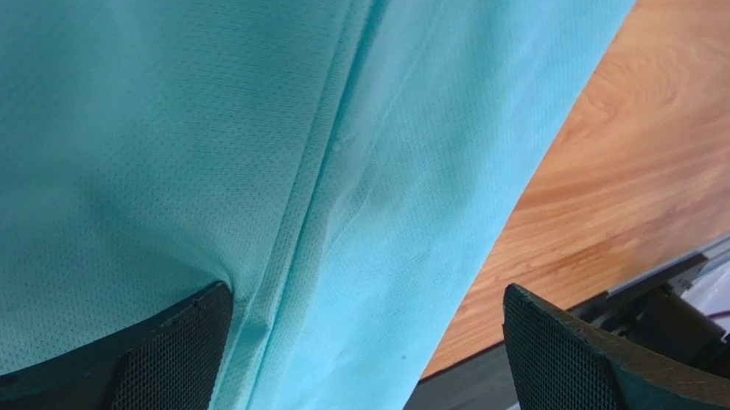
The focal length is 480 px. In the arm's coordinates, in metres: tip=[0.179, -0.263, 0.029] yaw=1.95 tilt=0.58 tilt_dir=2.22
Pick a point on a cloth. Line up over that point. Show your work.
Cloth: at (266, 125)
Spot straight below the gripper: (332, 252)
Gap right in the picture ≈ -0.016 m
Gap up in the picture ≈ 0.052 m
Picture right, in the arm's axes = (cos(yaw), sin(yaw)) = (cos(1.95), sin(1.95)) = (-0.370, 0.929)
Picture up, in the arm's axes = (-sin(yaw), cos(yaw)) = (-0.929, -0.370)
Move = gap right × picture right + gap up × picture up = -0.016 × (-0.370, 0.929) + 0.052 × (-0.929, -0.370) = (-0.042, -0.034) m
Goal = tip + move = (0.179, -0.263) + (-0.042, -0.034) = (0.137, -0.297) m
Length of the move = √((-0.042)² + (-0.034)²) = 0.054 m
Already lined up (within 0.02 m)? 0.054 ≥ 0.02, so no
